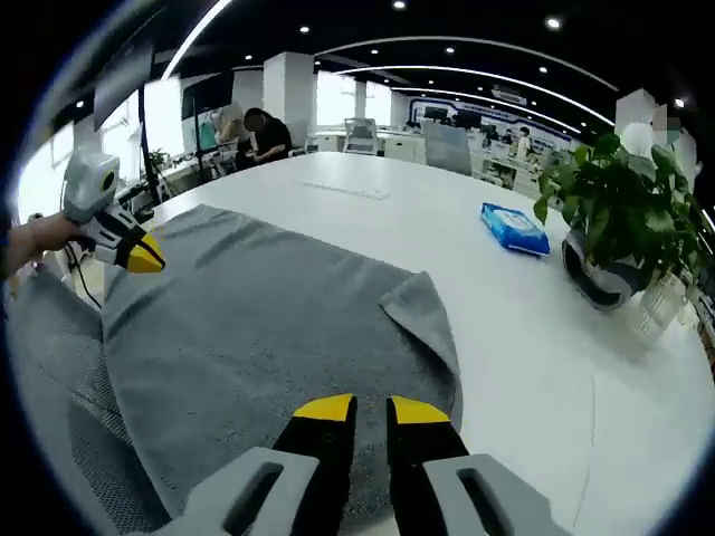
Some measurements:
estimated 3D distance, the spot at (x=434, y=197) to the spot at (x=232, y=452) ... 622 mm
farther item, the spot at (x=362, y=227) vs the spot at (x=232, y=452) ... the spot at (x=362, y=227)
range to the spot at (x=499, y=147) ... 2414 mm
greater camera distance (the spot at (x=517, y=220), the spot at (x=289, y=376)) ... the spot at (x=517, y=220)
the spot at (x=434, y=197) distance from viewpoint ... 558 mm
